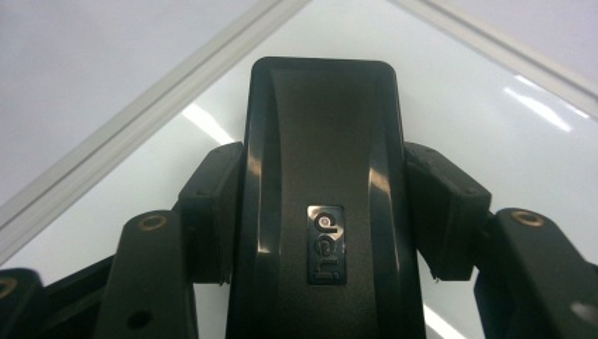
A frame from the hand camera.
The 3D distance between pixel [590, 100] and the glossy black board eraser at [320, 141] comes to 13.4 cm.
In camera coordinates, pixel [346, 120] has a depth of 9.0 cm.
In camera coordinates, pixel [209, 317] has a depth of 9.6 cm.
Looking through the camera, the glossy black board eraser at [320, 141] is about 8.8 cm away.
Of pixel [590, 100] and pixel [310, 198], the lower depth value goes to pixel [310, 198].
